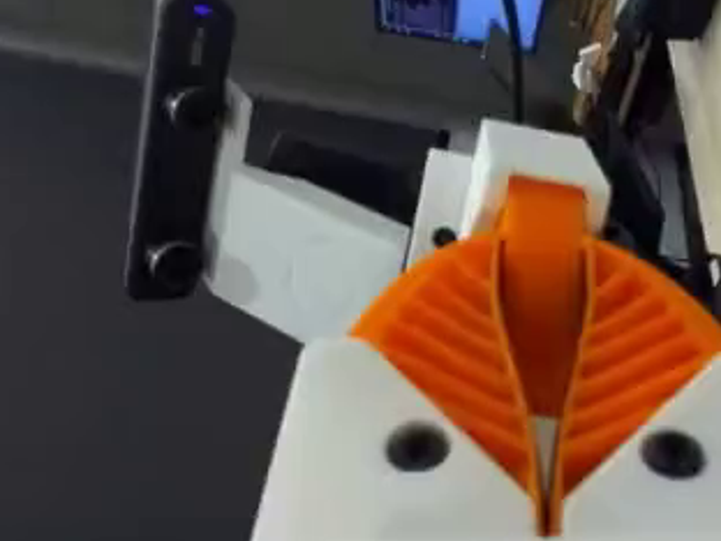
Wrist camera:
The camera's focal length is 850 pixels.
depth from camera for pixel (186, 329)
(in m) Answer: 2.475
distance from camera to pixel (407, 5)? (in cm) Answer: 171.4
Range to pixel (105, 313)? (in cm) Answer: 249.3
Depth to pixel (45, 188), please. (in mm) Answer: 2820
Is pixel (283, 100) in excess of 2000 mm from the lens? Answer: Yes
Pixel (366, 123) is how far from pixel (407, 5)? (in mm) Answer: 1621
